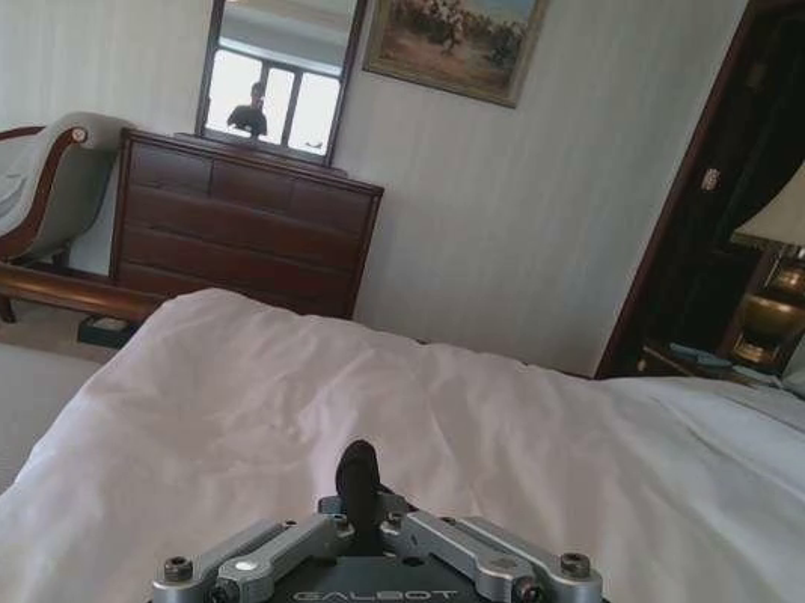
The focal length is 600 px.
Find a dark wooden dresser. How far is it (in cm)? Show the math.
Position in the image: (264, 226)
Edge pixels: (116, 209), (370, 240)
Apparent span = √((370 - 116)² + (240 - 209)²) = 256 px
Physical span ≈ 115.0 cm
Distance = focal length × physical span / apparent span = 600 × 115.0 / 256 = 269.5 cm
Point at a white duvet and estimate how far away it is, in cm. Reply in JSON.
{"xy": [220, 421], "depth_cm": 76.7}
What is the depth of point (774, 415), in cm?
115.6
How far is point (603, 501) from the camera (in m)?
0.778
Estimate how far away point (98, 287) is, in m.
1.309
